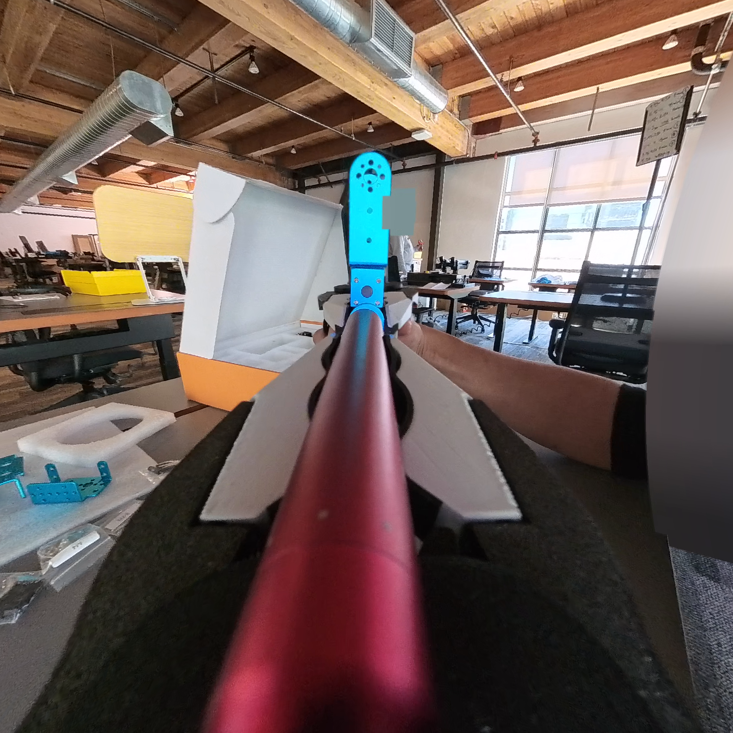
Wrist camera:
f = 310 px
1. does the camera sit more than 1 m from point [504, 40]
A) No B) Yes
B)
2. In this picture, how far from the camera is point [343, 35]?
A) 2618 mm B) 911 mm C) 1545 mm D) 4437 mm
A)
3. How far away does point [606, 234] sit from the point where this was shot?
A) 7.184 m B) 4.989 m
B)
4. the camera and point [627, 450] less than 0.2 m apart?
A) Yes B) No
B)
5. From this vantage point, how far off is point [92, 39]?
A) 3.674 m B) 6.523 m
A)
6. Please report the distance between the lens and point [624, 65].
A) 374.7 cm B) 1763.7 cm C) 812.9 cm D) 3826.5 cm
A)
